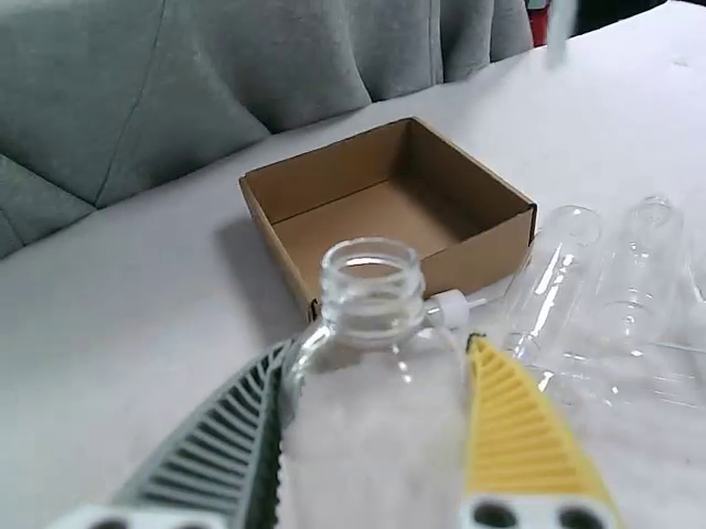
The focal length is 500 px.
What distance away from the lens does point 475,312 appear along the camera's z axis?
32.3 cm

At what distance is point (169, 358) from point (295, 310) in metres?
0.091

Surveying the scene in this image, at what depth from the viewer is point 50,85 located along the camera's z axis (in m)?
0.363

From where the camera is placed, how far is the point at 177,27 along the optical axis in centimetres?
37.6

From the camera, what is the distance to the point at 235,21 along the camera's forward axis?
0.407m

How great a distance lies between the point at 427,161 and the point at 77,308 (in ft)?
1.027

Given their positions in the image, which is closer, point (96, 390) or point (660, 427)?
point (660, 427)

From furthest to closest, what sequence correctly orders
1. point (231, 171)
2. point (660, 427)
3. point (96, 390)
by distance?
point (231, 171) > point (96, 390) > point (660, 427)

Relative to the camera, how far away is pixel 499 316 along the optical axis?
0.313 meters

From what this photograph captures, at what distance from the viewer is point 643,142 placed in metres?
0.436

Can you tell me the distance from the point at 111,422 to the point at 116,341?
2.88 inches

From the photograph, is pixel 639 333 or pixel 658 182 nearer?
pixel 639 333

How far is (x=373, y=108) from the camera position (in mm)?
570

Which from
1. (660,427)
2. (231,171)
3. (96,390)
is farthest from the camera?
(231,171)

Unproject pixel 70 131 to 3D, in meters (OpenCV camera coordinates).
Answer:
(-0.227, -0.107, 0.396)

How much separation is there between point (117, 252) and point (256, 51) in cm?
21.8

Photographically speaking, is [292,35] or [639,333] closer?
[639,333]

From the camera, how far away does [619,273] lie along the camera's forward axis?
316mm

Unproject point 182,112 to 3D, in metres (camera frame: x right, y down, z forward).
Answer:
(-0.150, -0.133, 0.433)

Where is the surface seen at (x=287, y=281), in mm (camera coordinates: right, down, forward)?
(-51, 11, 365)

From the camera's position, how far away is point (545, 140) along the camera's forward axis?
468 mm

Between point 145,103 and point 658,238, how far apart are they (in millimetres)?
398

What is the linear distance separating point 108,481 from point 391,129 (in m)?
0.330
